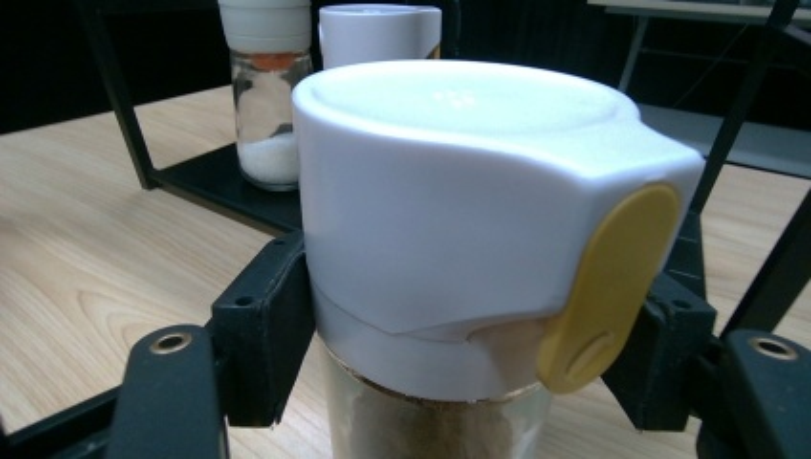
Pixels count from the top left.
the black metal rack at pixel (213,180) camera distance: 12.9 inches
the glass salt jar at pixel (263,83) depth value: 10.8 inches
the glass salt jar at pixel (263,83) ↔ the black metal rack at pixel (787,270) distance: 11.1 inches
